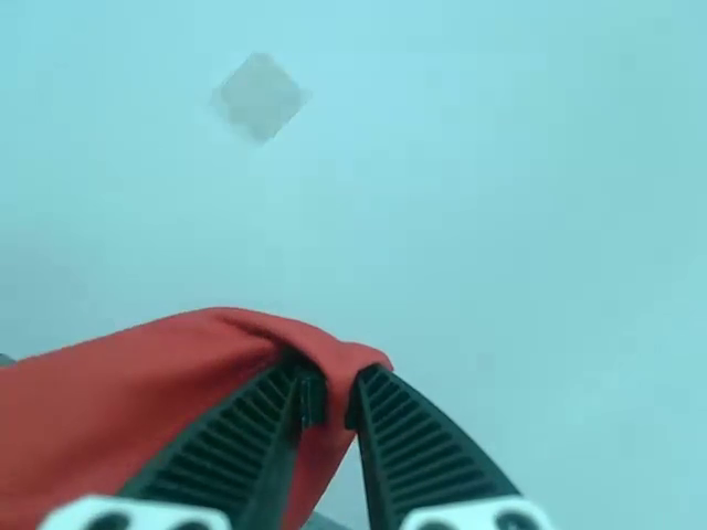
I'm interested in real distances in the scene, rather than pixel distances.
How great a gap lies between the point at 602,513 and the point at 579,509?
35 millimetres

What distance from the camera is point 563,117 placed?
20.92 inches

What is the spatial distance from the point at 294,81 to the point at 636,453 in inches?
23.74

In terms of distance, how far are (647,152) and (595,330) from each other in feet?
0.676

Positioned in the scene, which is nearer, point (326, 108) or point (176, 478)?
point (176, 478)

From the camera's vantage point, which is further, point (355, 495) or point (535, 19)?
point (355, 495)

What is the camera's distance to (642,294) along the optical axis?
581mm

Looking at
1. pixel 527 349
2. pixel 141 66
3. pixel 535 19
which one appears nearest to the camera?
pixel 141 66

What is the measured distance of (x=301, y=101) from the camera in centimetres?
49.4

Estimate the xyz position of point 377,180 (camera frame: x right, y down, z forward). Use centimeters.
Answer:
(1.5, -8.9, 51.9)

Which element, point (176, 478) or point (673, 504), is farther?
point (673, 504)

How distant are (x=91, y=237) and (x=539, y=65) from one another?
0.482 metres

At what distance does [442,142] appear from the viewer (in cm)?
52.0

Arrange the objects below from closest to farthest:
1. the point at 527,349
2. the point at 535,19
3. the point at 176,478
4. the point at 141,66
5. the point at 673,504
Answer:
the point at 176,478, the point at 141,66, the point at 535,19, the point at 527,349, the point at 673,504

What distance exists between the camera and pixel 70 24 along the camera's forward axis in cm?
44.0

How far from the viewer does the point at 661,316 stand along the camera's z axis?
0.591 m

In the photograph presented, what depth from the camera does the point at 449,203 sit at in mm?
533

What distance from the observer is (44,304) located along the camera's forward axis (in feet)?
1.591

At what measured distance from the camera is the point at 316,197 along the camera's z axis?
512 mm

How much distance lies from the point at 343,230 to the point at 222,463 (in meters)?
0.440

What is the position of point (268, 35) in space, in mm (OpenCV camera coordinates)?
(-89, -220, 478)

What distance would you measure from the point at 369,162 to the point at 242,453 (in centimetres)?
44.8

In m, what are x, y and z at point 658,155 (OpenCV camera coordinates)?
(0.327, -0.122, 0.552)
